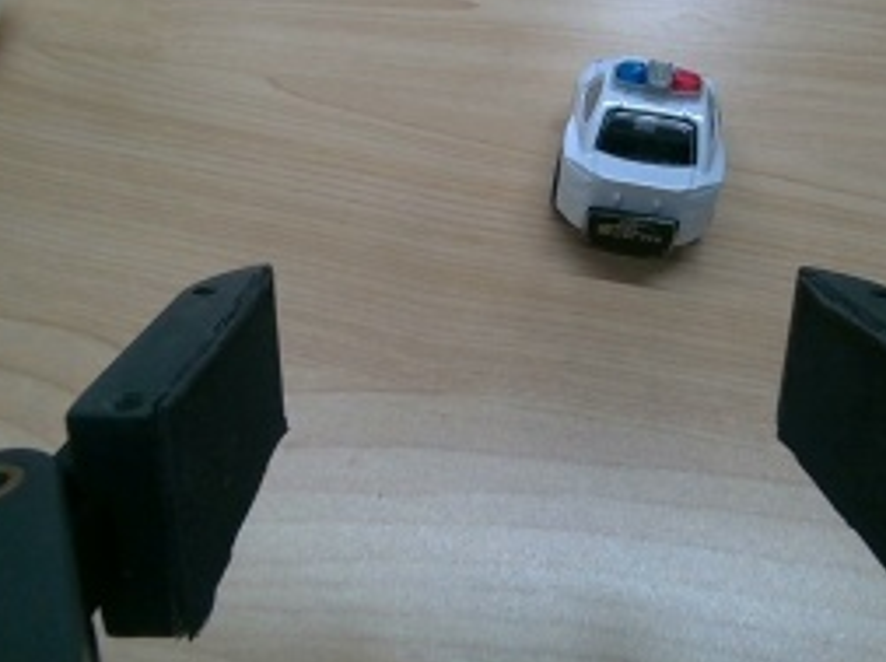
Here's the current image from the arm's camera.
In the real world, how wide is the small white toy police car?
0.039 meters.
